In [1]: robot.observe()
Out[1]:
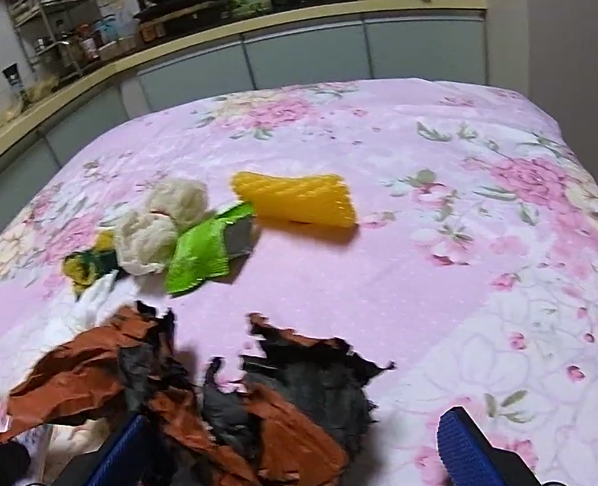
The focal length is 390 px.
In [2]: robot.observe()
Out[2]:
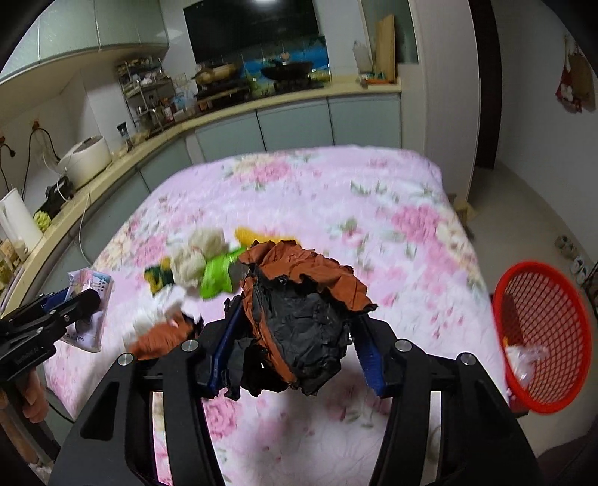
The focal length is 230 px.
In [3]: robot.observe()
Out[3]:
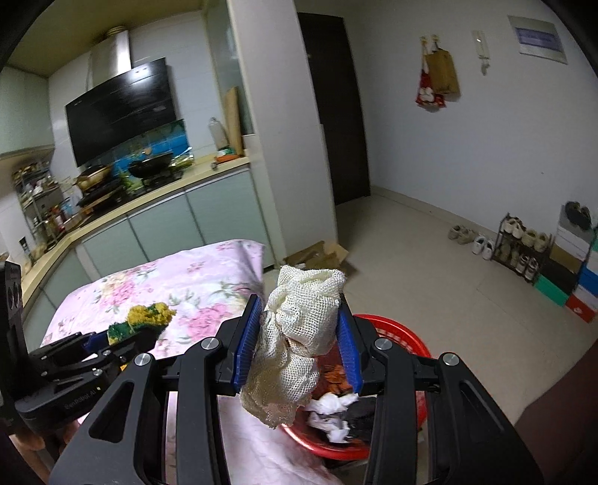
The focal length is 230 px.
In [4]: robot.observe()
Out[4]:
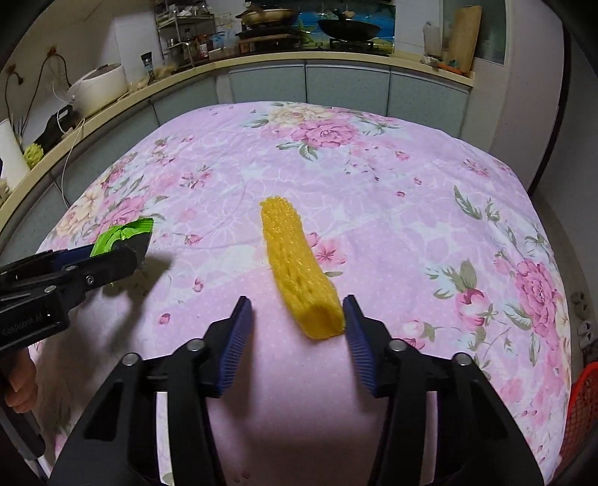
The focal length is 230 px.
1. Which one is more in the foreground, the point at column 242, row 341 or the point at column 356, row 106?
For the point at column 242, row 341 versus the point at column 356, row 106, closer to the camera is the point at column 242, row 341.
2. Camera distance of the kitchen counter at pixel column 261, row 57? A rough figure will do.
The kitchen counter at pixel column 261, row 57 is at a depth of 745 millimetres.
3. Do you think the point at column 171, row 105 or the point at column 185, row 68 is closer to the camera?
Of the point at column 171, row 105 and the point at column 185, row 68, the shallower in depth is the point at column 171, row 105.
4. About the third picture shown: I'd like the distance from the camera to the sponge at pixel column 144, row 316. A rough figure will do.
Measured from the camera, the sponge at pixel column 144, row 316 is 149 millimetres away.
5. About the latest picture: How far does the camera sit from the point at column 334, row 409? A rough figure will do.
The point at column 334, row 409 appears at a camera distance of 91 millimetres.
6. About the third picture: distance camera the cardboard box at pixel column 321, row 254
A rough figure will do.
The camera is separated from the cardboard box at pixel column 321, row 254 by 1250 millimetres.
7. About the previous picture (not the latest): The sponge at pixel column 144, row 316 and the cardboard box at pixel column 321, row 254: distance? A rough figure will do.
distance from the sponge at pixel column 144, row 316 to the cardboard box at pixel column 321, row 254 is roughly 1130 millimetres
